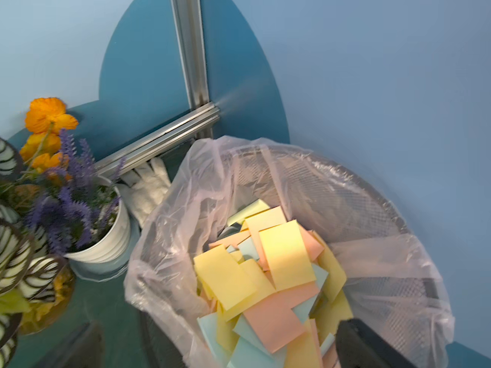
Query: Please identify whether the white pot seen at (110, 247) or the yellow sticky note seen at (283, 246) is closer to the gripper's fingertips.
Result: yellow sticky note
Query: Answer farther or closer: relative to the camera, which way must the white pot seen at (110, 247) move to reach the pink sticky note seen at (273, 321)?
Result: closer
Query: To be placed on the yellow sticky note seen at (283, 246), does the pink sticky note seen at (273, 321) have to go down or up in the frame?
Result: up
Query: Would the gripper need to travel left to come in line with the pink sticky note seen at (273, 321), which stays still?
Result: no
